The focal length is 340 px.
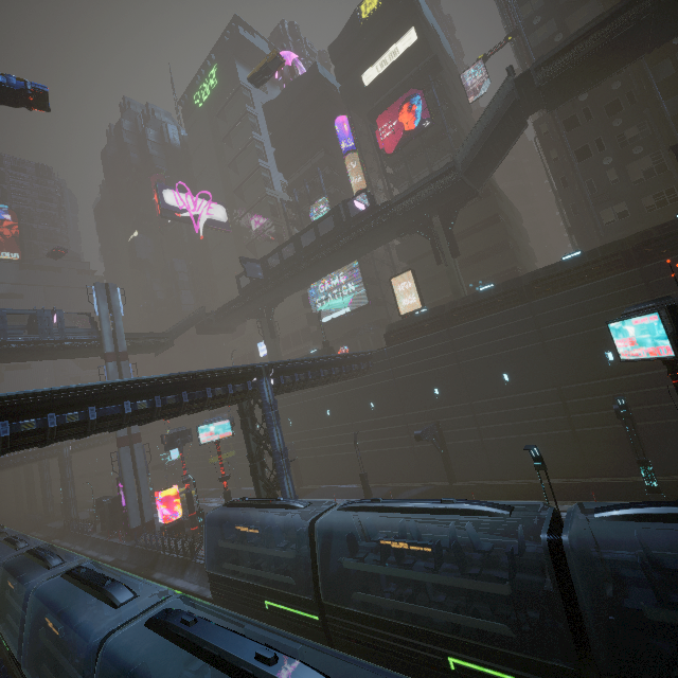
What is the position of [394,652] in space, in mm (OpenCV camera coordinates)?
(1720, 9682, 10484)

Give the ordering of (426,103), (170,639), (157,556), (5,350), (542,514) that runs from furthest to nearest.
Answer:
(426,103) > (5,350) > (157,556) > (542,514) > (170,639)

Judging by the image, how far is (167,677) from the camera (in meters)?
8.95

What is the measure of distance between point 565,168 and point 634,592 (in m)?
34.9

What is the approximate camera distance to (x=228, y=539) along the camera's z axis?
16922mm

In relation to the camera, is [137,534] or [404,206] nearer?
[404,206]

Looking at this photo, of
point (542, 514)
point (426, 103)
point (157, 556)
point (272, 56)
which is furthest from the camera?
point (426, 103)

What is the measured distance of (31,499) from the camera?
6888 centimetres

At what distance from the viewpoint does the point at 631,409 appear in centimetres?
2028

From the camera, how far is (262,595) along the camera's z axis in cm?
1454

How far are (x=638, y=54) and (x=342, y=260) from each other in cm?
2697

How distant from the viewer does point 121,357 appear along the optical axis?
3703cm

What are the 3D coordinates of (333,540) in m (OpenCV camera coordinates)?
(-0.23, 7.91, 13.28)

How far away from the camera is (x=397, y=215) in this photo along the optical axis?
30859mm

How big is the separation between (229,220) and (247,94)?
24916mm

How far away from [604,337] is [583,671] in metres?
18.9

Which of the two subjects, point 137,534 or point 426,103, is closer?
point 137,534

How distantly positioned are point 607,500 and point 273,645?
19.7m

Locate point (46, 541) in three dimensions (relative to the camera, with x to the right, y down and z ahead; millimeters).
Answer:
(-40152, 27809, 46469)

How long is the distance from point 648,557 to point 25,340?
4439cm

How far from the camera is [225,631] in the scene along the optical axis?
6.77 meters

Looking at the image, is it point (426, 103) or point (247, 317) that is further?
point (247, 317)

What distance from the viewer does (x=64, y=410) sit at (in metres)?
14.0
